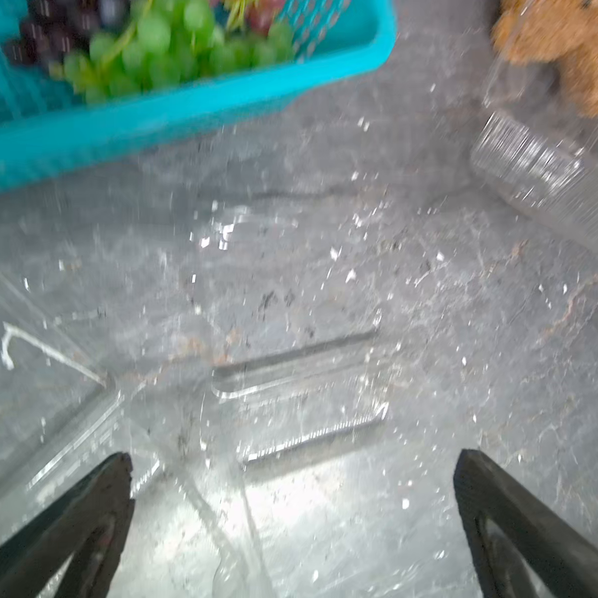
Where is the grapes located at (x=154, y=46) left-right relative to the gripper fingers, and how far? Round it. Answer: 9 cm to the left
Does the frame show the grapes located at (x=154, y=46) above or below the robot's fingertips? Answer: above
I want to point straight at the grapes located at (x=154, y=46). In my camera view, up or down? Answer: up
